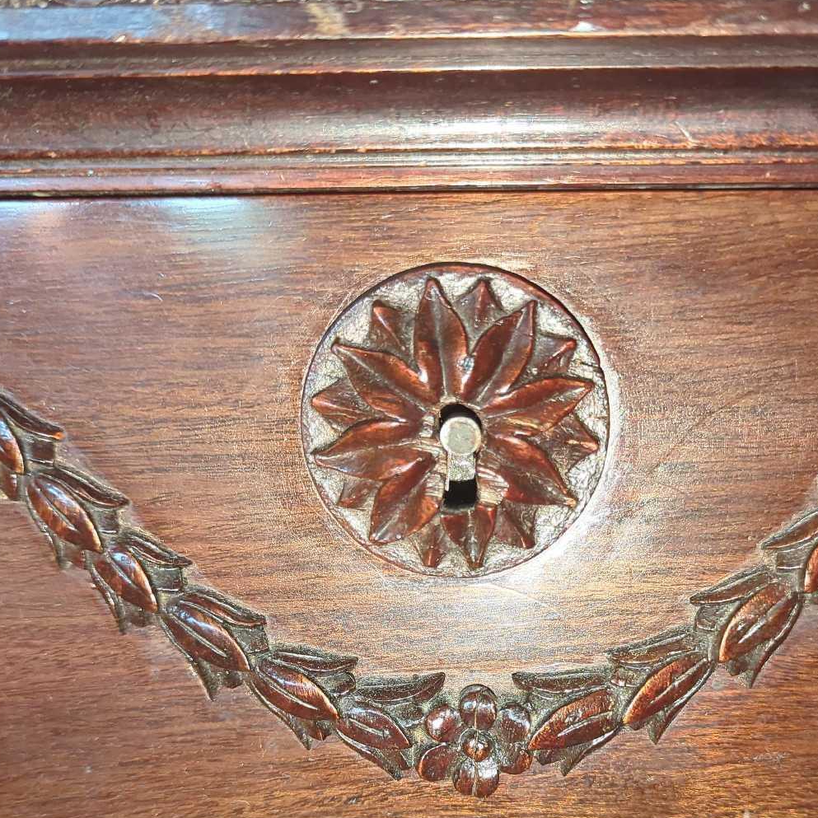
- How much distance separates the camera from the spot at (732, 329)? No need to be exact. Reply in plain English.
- It's 229 mm away.
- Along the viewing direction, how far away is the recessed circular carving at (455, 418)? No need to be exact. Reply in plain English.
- Approximately 231 mm.
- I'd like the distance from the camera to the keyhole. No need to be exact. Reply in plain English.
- Roughly 232 mm from the viewpoint.
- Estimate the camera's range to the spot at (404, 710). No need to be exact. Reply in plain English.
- Looks like 242 mm.
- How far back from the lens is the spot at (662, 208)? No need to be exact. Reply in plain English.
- Depth: 225 mm.
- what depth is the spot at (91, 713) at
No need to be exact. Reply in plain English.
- Close to 243 mm.
